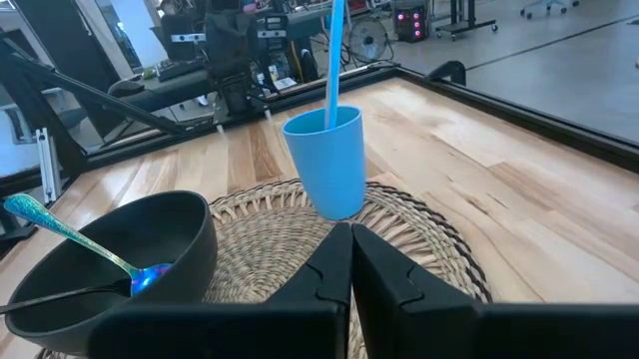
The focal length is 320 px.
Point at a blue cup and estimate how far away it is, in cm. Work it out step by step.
Position in the image: (326, 150)
Edge pixels: (296, 169), (363, 159)
Span in the image = √((363 − 296)² + (169 − 159)²) = 68 px
Actual span ≈ 6.7 cm
Distance from the camera = focal length × actual span ÷ span in the image = 320 × 6.7 ÷ 68 = 31.5 cm
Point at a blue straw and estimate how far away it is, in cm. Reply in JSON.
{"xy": [337, 51], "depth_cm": 21.9}
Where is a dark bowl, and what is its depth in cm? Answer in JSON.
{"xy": [158, 230], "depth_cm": 32.6}
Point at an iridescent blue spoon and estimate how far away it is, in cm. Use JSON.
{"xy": [23, 205], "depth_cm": 29.3}
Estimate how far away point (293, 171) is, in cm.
48.1
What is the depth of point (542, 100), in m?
2.365
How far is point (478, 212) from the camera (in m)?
0.312
